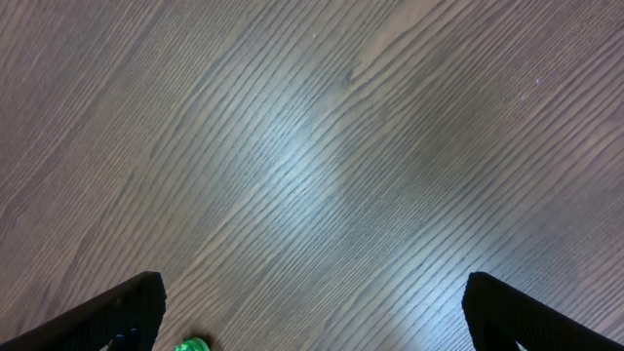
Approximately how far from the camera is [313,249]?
0.35m

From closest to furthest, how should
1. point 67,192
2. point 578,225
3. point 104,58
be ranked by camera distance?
point 578,225 → point 104,58 → point 67,192

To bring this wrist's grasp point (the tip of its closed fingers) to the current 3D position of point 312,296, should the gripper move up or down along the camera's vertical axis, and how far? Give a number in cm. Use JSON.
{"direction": "down", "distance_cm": 10.6}

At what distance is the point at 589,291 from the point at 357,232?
9.64 inches

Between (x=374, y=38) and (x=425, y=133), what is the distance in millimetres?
110

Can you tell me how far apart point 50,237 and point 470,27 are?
0.54 metres

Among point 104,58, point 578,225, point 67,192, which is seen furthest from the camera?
point 67,192

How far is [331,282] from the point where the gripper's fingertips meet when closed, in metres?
0.28

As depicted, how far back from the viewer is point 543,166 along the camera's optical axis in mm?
315

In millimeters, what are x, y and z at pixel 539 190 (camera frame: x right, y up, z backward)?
(234, -17, -318)

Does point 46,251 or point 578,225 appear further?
point 46,251

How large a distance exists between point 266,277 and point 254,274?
14 millimetres

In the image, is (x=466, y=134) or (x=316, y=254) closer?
(x=466, y=134)

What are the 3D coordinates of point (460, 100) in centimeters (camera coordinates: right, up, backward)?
(15.3, 7.4, -31.8)

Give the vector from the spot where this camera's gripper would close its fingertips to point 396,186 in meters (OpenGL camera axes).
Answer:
(0.093, 0.022, -0.241)

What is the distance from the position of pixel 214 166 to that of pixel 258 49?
0.14 metres

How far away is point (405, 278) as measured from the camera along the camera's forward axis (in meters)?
0.35

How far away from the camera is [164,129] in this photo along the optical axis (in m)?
0.36

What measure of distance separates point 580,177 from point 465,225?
4.69 inches

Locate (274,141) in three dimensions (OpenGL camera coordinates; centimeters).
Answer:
(-3.8, 3.5, -34.6)

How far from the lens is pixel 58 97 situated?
37.2 centimetres

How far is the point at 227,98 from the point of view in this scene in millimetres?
347

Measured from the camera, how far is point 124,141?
36.8 cm

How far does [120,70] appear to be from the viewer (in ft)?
1.17

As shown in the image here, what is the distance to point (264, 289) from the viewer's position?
14.51 inches

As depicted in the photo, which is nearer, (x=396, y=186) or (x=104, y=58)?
(x=396, y=186)

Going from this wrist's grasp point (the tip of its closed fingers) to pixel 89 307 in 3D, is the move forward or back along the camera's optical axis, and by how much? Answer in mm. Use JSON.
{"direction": "back", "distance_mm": 27}
